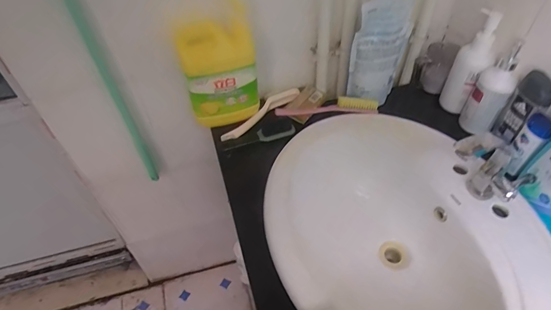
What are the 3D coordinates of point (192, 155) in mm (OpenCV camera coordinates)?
(-219, 1, 969)

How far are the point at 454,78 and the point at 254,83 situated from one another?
16.96 inches

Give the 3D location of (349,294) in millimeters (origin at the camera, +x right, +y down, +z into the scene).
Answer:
(123, 233, 611)

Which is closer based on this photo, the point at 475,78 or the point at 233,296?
the point at 475,78

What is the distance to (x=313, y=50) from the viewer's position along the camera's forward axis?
0.797 meters

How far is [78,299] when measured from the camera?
1.280 meters

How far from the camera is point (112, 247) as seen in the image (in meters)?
1.332

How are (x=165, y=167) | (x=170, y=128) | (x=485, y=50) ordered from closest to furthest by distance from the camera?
(x=485, y=50) < (x=170, y=128) < (x=165, y=167)

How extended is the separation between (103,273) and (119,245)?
0.115 m

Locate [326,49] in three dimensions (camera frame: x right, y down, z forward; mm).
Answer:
(108, -226, 782)

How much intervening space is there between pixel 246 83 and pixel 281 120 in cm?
11.0

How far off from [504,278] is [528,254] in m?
0.058

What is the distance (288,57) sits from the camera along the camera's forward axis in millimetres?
789

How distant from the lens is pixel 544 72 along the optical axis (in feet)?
2.088

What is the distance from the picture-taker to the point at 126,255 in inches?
52.84

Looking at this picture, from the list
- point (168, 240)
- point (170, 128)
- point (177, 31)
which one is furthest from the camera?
point (168, 240)

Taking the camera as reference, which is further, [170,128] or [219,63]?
[170,128]

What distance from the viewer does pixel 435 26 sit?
2.722ft

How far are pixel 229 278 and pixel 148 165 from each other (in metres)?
0.633

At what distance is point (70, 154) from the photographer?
1.008 m

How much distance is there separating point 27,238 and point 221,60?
1000 mm

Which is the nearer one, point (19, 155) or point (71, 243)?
point (19, 155)

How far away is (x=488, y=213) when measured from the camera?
64.9 centimetres
